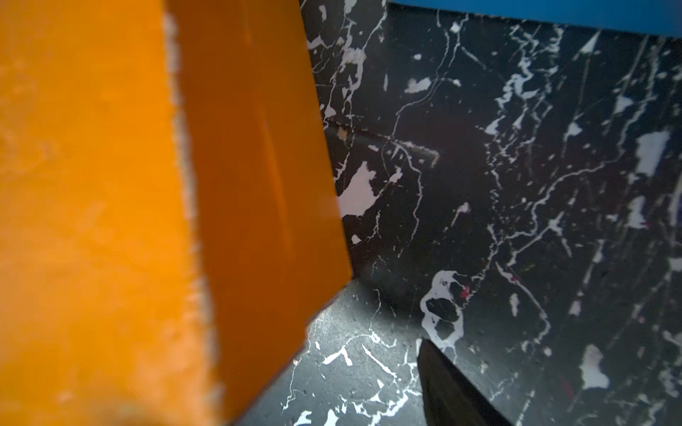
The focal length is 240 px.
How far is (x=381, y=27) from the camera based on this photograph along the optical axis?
15.2cm

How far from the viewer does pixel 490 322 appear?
128 millimetres

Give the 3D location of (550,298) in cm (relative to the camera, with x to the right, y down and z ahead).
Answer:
(11.2, 3.9, 12.2)

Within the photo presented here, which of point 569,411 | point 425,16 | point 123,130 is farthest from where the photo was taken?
point 425,16

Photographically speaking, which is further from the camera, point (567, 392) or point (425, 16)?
point (425, 16)

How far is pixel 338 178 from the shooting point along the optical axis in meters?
0.157

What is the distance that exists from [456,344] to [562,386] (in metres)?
0.048

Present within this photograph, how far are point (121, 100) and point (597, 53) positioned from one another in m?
0.196

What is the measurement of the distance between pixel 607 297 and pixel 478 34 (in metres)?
0.144

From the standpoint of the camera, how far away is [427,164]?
14.2cm

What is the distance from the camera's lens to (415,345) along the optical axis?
13.8 centimetres

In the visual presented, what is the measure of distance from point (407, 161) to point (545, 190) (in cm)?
7.2

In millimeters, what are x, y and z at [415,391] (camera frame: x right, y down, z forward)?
(48, 94, 137)

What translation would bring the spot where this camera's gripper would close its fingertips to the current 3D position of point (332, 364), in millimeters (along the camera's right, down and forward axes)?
(0, 38, 57)

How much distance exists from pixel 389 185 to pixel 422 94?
55mm

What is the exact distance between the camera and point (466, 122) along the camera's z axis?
0.453ft

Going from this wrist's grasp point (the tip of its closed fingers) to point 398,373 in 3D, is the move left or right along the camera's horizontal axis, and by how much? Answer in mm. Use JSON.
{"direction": "right", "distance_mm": 39}

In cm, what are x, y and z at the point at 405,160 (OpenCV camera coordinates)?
(4.5, -3.1, 14.6)

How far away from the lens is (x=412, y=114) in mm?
146

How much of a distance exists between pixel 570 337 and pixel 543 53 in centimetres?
13.7

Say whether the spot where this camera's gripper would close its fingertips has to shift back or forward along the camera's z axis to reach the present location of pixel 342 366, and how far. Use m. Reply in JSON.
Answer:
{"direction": "forward", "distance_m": 0.055}

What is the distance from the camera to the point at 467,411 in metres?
0.063

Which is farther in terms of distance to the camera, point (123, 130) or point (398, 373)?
point (398, 373)

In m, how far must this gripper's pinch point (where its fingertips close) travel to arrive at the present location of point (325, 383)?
0.077

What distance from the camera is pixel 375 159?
0.495 ft

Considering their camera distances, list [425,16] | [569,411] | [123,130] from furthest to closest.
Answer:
[425,16], [569,411], [123,130]
